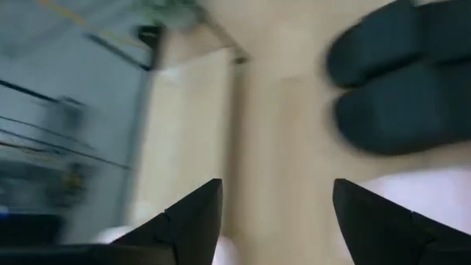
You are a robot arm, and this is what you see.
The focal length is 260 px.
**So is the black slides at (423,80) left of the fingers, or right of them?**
right

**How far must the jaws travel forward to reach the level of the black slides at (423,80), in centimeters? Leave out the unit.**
19.3

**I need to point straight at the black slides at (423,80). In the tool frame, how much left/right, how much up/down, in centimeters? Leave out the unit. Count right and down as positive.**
(17.0, -2.7)

